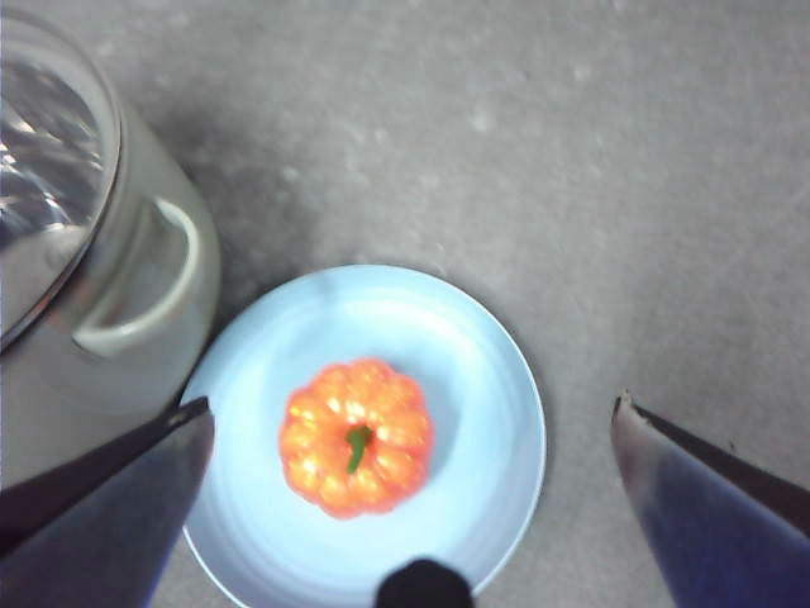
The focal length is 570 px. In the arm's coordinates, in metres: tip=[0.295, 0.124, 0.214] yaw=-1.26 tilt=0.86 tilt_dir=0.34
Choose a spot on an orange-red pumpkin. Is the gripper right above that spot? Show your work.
Orange-red pumpkin: at (356, 435)
Going straight down, the gripper lands at: (420, 523)
Offset right in the image ≈ -0.030 m
Offset up in the image ≈ 0.032 m
Image right, in the arm's axes = (cos(yaw), sin(yaw)) = (cos(-1.26), sin(-1.26)) = (0.306, -0.952)
Image up, in the arm's axes = (-sin(yaw), cos(yaw)) = (0.952, 0.306)
Move = offset right · image right + offset up · image up = -0.030 · (0.306, -0.952) + 0.032 · (0.952, 0.306) = (0.021, 0.038) m
Goal = tip + move = (0.295, 0.124) + (0.021, 0.038) = (0.316, 0.162) m
Distance to move = √(0.021² + 0.038²) = 0.043 m
Lined up (within 0.02 m)? 0.043 ≥ 0.02, so no
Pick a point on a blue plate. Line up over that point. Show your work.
Blue plate: at (489, 367)
Going straight down, the gripper lands at: (420, 523)
Offset right in the image ≈ 0.041 m
Offset up in the image ≈ 0.085 m
Image right, in the arm's axes = (cos(yaw), sin(yaw)) = (cos(-1.26), sin(-1.26)) = (0.306, -0.952)
Image up, in the arm's axes = (-sin(yaw), cos(yaw)) = (0.952, 0.306)
Move = offset right · image right + offset up · image up = 0.041 · (0.306, -0.952) + 0.085 · (0.952, 0.306) = (0.093, -0.013) m
Goal = tip + move = (0.295, 0.124) + (0.093, -0.013) = (0.388, 0.111) m
Distance to move = √(0.093² + (-0.013)²) = 0.094 m
Lined up before the move (within 0.02 m)? 0.094 ≥ 0.02, so no
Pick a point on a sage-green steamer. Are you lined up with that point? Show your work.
Sage-green steamer: at (133, 316)
Going straight down, the gripper lands at: (420, 523)
Offset right in the image ≈ -0.127 m
Offset up in the image ≈ 0.073 m
Image right, in the arm's axes = (cos(yaw), sin(yaw)) = (cos(-1.26), sin(-1.26)) = (0.306, -0.952)
Image up, in the arm's axes = (-sin(yaw), cos(yaw)) = (0.952, 0.306)
Move = offset right · image right + offset up · image up = -0.127 · (0.306, -0.952) + 0.073 · (0.952, 0.306) = (0.031, 0.143) m
Goal = tip + move = (0.295, 0.124) + (0.031, 0.143) = (0.326, 0.267) m
Distance to move = √(0.031² + 0.143²) = 0.146 m
Lined up (within 0.02 m)? 0.146 ≥ 0.02, so no
